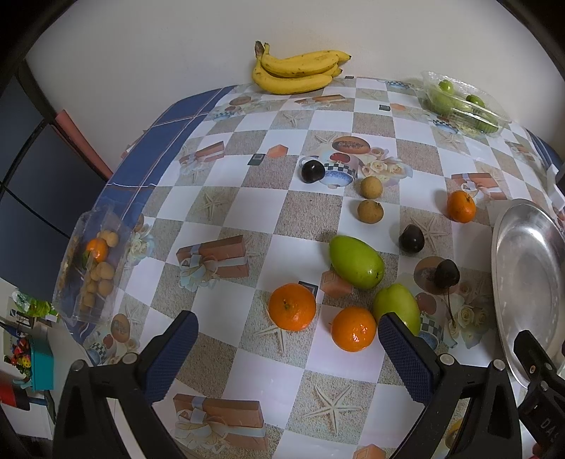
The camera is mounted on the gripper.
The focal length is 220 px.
### the depth at the spot at pixel (x=314, y=295)? Report lengths in centimetres.
19.7 centimeters

### How far are the spot at pixel (x=204, y=117) and the spot at pixel (x=372, y=84) from each other? Report lengths in centimetres.
38.1 centimeters

### Which is the more faraway one, the spot at pixel (x=204, y=117) or the spot at pixel (x=190, y=302)?
The spot at pixel (x=204, y=117)

